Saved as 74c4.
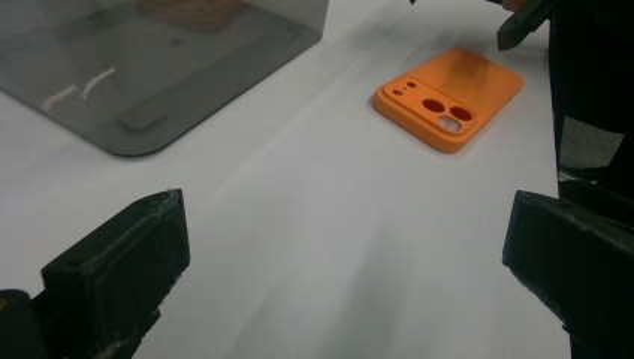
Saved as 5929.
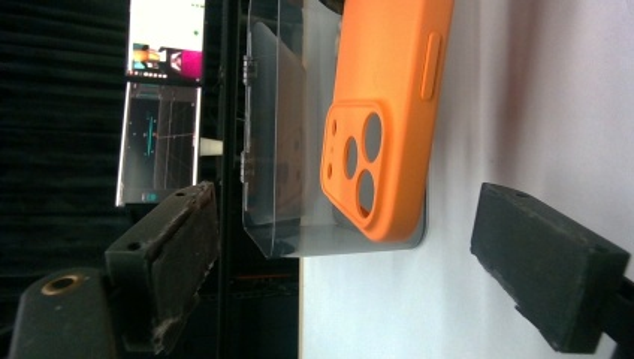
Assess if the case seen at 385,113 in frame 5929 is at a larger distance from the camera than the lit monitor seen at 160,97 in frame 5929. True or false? False
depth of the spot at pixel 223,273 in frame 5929 Around 39.6 in
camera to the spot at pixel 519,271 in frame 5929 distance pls Around 3.0 in
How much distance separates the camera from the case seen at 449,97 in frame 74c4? Around 9.6 in
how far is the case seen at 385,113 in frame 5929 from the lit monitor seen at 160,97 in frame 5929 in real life Around 64.9 in
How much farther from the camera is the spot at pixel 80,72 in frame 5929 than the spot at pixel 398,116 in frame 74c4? 60.0 in
